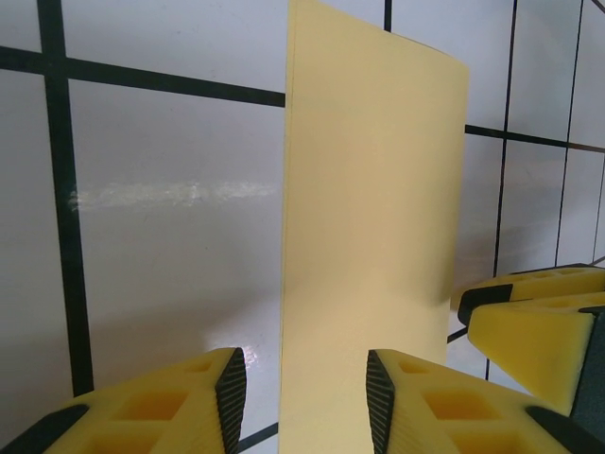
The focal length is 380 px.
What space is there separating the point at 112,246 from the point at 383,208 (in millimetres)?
92

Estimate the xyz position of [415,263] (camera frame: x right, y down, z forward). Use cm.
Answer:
(4.8, 1.4, 15.6)

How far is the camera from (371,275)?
139 mm

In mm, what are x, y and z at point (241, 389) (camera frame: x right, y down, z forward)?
(-15, 42, 97)

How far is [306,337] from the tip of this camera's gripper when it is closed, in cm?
2.8

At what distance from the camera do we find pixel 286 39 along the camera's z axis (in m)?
0.104

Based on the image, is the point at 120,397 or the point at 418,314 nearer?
the point at 120,397

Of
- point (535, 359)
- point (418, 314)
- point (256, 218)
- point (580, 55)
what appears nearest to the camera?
point (256, 218)

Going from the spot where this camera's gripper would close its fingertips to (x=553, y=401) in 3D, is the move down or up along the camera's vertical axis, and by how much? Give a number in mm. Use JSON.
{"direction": "down", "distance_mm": 22}

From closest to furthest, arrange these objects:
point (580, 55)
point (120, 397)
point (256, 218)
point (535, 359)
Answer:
point (120, 397) < point (256, 218) < point (535, 359) < point (580, 55)

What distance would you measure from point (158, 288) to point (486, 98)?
0.558ft

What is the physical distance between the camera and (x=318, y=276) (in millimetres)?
121

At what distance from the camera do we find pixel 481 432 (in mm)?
58

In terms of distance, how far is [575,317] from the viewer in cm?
11.6

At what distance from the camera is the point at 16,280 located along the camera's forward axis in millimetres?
72

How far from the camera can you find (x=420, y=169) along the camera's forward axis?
0.151m

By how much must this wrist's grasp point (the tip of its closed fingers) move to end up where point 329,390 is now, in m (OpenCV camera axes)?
(0.009, 0.022, 0.037)

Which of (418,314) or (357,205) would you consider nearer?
(357,205)

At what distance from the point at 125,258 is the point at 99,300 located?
0.034ft

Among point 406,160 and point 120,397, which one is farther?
point 406,160

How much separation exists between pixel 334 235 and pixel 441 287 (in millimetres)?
76

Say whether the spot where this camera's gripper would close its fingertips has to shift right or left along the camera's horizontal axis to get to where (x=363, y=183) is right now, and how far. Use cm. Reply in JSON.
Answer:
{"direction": "right", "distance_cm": 2.0}

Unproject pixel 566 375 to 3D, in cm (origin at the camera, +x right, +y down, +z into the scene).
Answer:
(8.4, 4.6, 11.7)

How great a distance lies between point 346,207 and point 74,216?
3.13 inches

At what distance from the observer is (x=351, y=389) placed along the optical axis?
0.455 feet

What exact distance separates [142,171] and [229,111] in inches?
1.07

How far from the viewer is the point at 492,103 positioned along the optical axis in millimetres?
182
